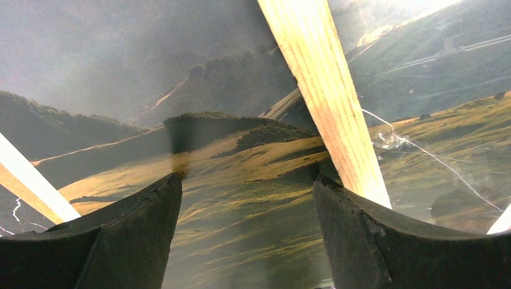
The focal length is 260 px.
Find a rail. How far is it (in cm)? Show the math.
Location: (325, 90)
Opposite edges: (309, 110), (355, 89)
Apparent span = sqrt((355 - 309)^2 + (110 - 89)^2) = 51 px
True span: about 2.1 cm
Depth = focal length * true span / apparent span = 260 * 2.1 / 51 = 10.7 cm
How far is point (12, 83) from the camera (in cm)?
11.2
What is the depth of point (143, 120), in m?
0.124
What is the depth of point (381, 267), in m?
0.073
